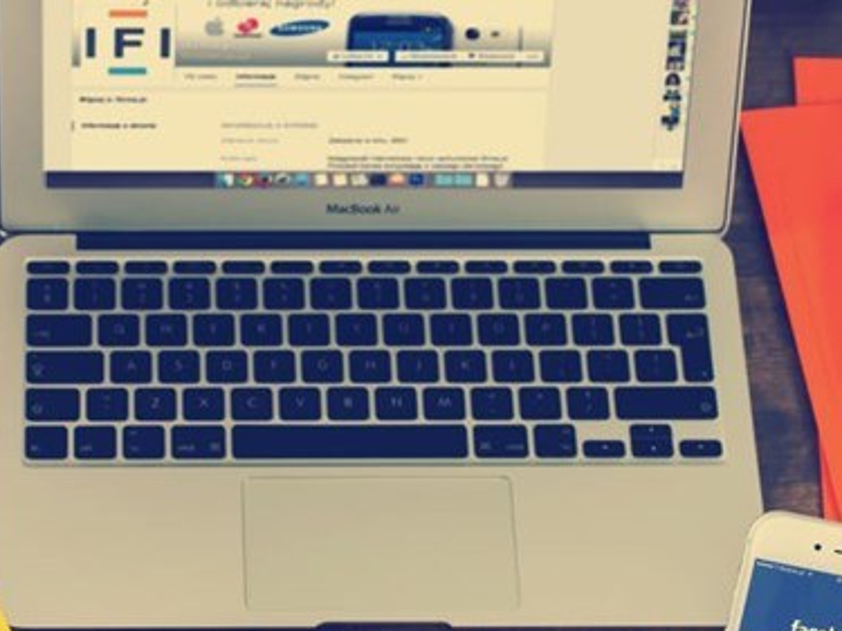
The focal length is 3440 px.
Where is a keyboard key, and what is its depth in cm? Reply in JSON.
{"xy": [351, 441], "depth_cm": 131.5}
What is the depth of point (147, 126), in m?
1.336
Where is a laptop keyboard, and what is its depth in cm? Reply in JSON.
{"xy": [367, 364], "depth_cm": 132.9}
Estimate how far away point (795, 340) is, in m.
1.369
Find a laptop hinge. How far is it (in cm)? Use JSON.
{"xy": [362, 241], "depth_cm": 136.7}
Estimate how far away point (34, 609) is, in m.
1.273
